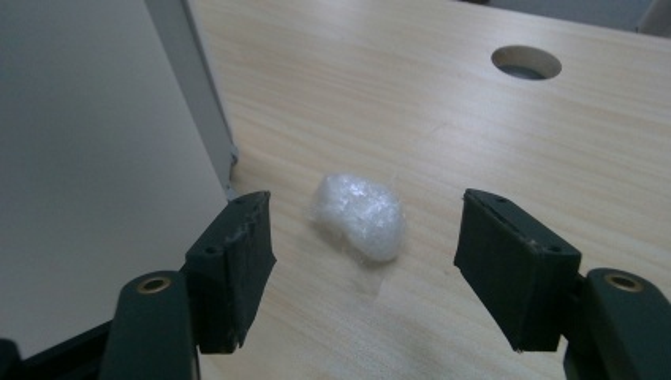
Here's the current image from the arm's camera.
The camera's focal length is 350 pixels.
Who's farther from the camera here, the spot at (643, 333) or the spot at (466, 186)? Tell me briefly. Answer: It would be the spot at (466, 186).
Judge whether the spot at (233, 18) lies more than 49cm away from the camera. Answer: No
Which one is closer up, the spot at (26, 206) or the spot at (341, 179)? Tell me briefly. Answer: The nearer one is the spot at (26, 206).
Find the depth of the spot at (246, 27). Tell me briefly. Answer: It's roughly 30.3cm from the lens.
Is the gap between the camera and the spot at (315, 129) smaller than 9cm? Answer: No
